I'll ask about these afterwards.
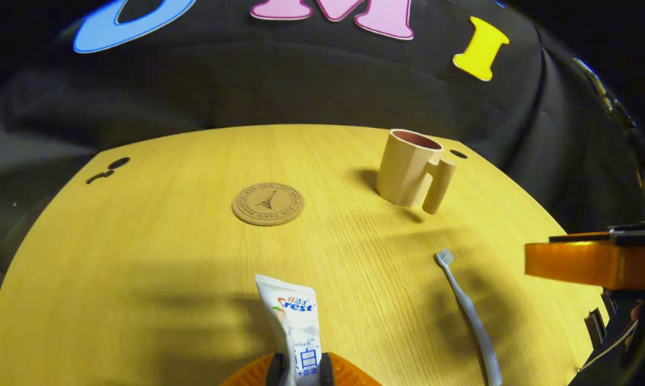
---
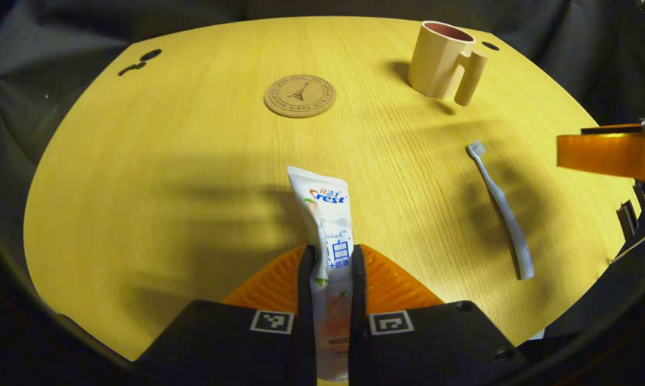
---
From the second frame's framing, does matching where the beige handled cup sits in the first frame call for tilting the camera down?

no

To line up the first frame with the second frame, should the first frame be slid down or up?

up

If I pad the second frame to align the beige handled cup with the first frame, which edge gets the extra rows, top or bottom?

top

